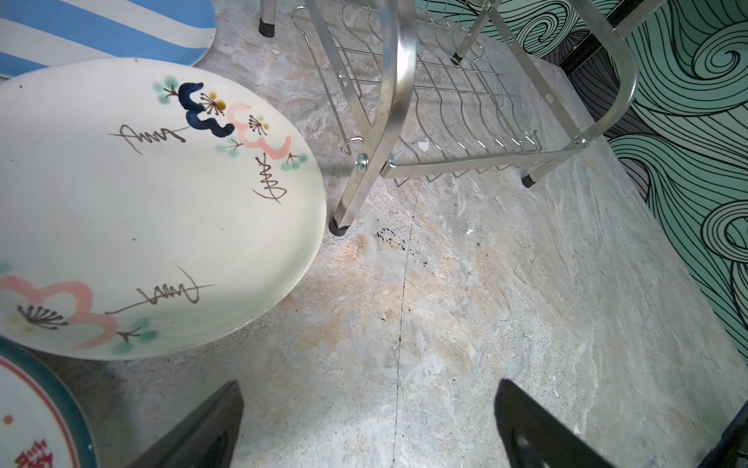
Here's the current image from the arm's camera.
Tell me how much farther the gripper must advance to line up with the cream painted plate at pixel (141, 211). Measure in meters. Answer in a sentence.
Moving straight along its axis, the tool tip reaches the level of the cream painted plate at pixel (141, 211) after 0.099 metres.
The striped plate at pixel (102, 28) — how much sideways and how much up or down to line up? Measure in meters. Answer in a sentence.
The planar move that aligns the end effector with the striped plate at pixel (102, 28) is 0.207 metres left and 0.135 metres up.
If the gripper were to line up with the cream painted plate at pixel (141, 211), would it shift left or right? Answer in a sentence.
In the photo, the cream painted plate at pixel (141, 211) is found to the left of the gripper.
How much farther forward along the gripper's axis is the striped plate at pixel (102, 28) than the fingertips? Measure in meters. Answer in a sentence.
The gripper's remaining advance to be level with the striped plate at pixel (102, 28) is 0.197 metres.
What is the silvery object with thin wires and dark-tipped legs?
It is a metal wire rack.
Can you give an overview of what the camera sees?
Several plates, including a large cream one painted with flowers, lie on the left of a grey, marbled surface with dark specks and brownish stains. A metal wire rack with tubular legs stands near the top, and a green wavy-patterned surface is on the right. Two dark, blurry gripper fingers show at the bottom edge.
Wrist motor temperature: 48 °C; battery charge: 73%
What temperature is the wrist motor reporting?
48 °C
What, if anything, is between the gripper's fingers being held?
Nothing; it's empty.
